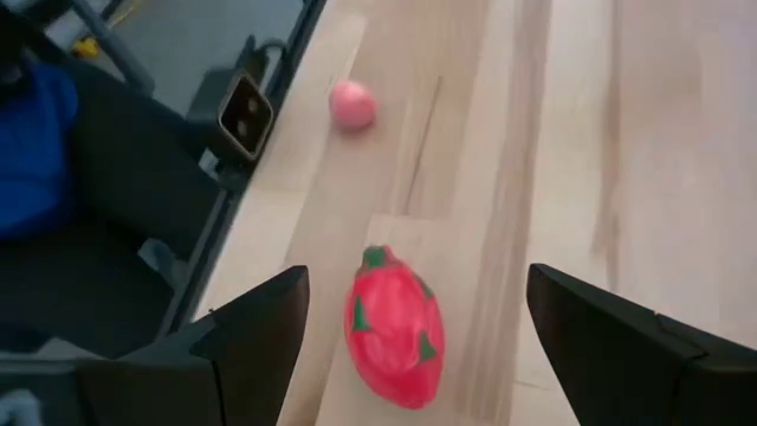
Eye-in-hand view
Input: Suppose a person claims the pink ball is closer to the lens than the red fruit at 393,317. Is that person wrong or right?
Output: Wrong.
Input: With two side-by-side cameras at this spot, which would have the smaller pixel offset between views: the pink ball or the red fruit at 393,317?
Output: The pink ball.
